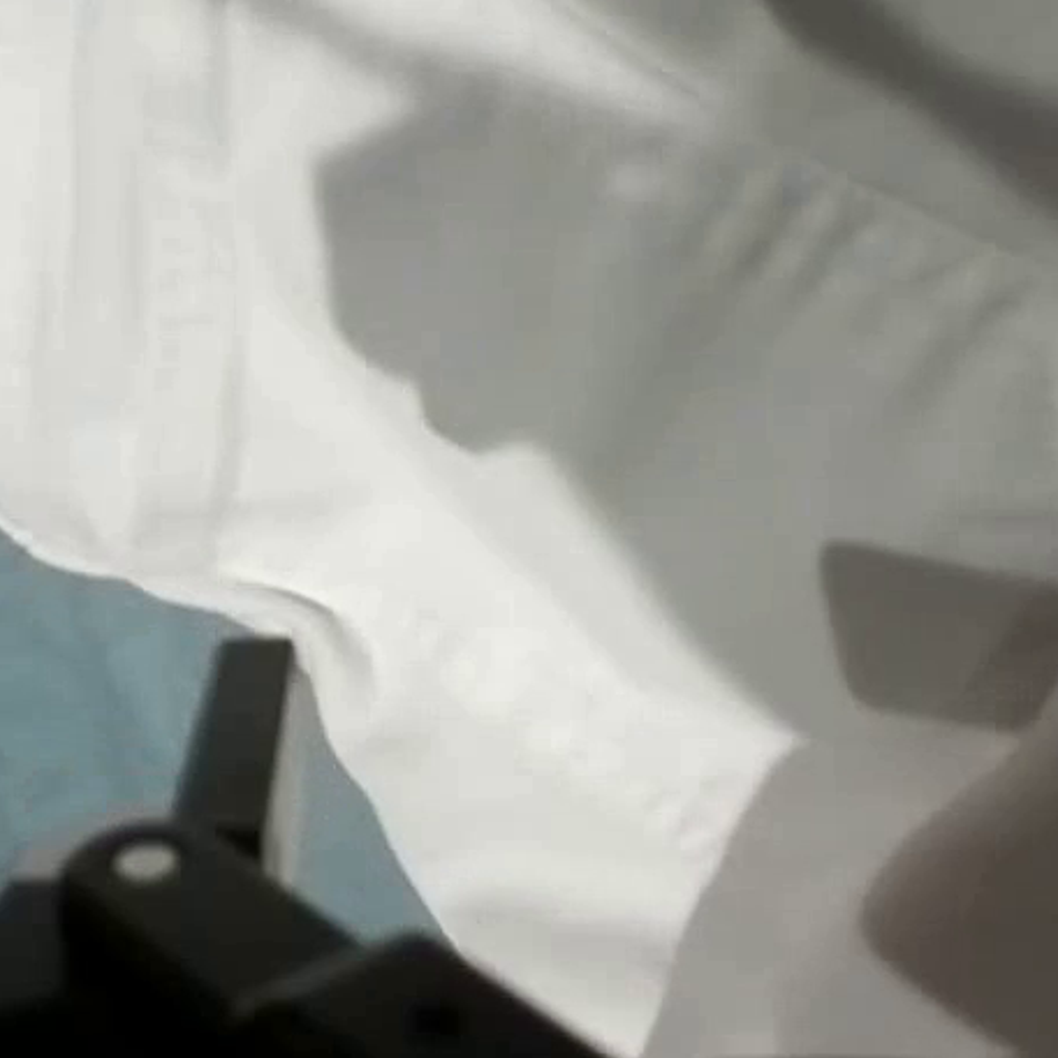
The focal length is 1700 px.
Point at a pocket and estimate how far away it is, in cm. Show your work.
Pixel: (711, 376)
Endpoints: (129, 23), (1046, 591)
Span in the image = √((1046 − 129)² + (591 − 23)²) = 1079 px
True span ≈ 15.6 cm
Distance from the camera = focal length × true span / span in the image = 1700 × 15.6 / 1079 = 24.6 cm
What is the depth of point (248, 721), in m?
0.14
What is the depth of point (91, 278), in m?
0.28
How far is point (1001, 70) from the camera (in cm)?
20.9
